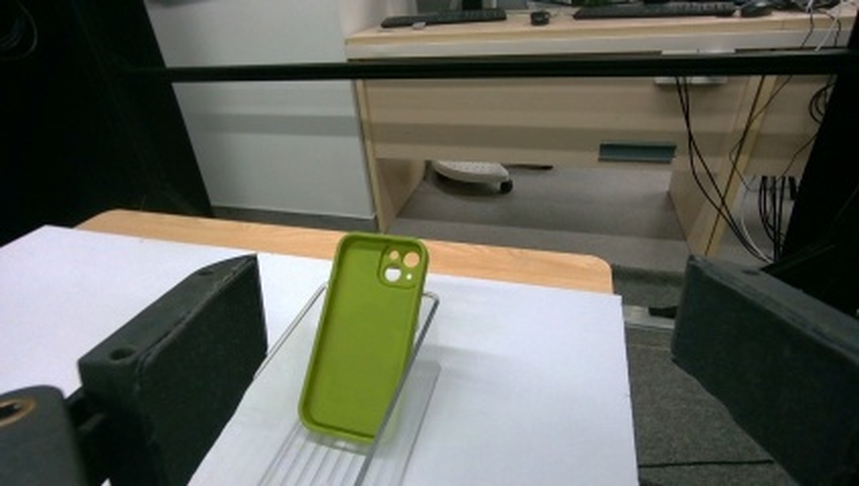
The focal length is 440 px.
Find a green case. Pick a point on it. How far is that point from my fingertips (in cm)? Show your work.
Where the fingertips would meet: pixel (462, 268), depth ≈ 11.2 cm
Green case: pixel (365, 333), depth ≈ 33.5 cm
Ahead = object depth - fingertip depth = 33.5 - 11.2 = 22.3 cm
Right of the fingertips ≈ -5.6 cm
Down from the fingertips ≈ 6.3 cm
Straight-line distance = √(ahead² + right² + down²) = √(22.3² + (-5.6)² + 6.3²) = 23.8 cm
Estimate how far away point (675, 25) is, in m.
1.176
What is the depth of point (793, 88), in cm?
114.6
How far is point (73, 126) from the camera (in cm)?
138.6
